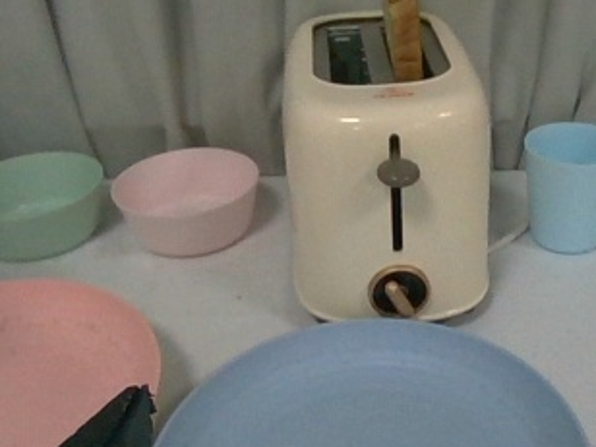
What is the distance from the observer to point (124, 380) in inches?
19.10

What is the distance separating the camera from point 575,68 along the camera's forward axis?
63.0 centimetres

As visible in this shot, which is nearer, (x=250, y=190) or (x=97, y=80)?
(x=250, y=190)

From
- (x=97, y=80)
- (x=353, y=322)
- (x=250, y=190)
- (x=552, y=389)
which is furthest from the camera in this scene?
(x=97, y=80)

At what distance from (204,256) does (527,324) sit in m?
0.26

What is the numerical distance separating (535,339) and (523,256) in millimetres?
103

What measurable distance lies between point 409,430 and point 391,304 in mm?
87

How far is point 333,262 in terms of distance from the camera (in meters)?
0.49

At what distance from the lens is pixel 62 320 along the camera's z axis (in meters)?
0.54

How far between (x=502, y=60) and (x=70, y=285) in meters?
0.38

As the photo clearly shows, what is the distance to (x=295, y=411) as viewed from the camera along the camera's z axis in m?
0.46

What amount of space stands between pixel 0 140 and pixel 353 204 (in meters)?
0.40

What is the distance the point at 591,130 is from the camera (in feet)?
1.96

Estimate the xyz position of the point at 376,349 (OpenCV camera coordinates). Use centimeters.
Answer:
(5.0, 7.9, 48.5)

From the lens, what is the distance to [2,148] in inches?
28.59

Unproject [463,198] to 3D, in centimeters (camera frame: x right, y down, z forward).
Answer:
(10.2, -1.6, 46.8)

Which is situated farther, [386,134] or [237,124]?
[237,124]

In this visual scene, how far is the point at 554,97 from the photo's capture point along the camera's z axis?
64.7cm

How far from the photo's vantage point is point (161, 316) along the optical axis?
563mm

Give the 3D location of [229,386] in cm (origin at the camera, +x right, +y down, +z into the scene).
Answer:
(-4.0, 9.5, 45.9)

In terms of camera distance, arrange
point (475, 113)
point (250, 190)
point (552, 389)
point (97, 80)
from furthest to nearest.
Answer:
point (97, 80), point (250, 190), point (475, 113), point (552, 389)

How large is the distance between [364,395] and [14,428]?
0.682 ft

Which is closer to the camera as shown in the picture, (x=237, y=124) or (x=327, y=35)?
(x=327, y=35)
